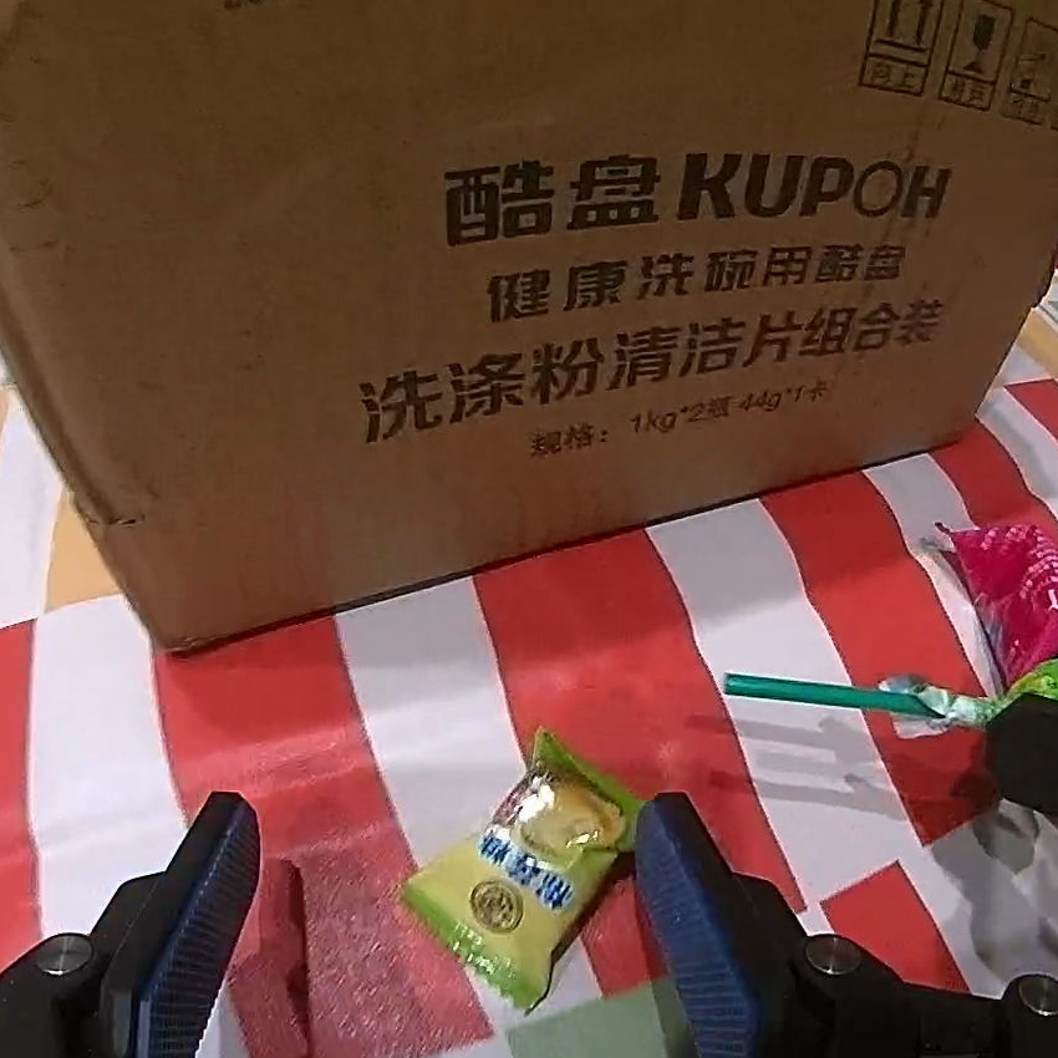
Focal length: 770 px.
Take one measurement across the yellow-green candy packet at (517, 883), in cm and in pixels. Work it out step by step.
Physical span ≈ 4.2 cm
Endpoints: (460, 961), (600, 771)
Span in the image = sqrt((600 - 460)^2 + (961 - 771)^2) = 236 px
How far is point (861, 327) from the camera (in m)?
0.138
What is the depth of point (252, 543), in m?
0.140
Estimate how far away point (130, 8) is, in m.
0.060
